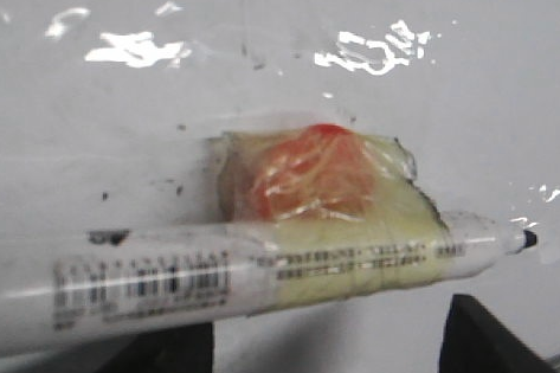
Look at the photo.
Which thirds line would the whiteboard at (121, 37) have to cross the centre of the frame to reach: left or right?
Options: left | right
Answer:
right
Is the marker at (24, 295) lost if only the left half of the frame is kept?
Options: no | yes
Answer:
no
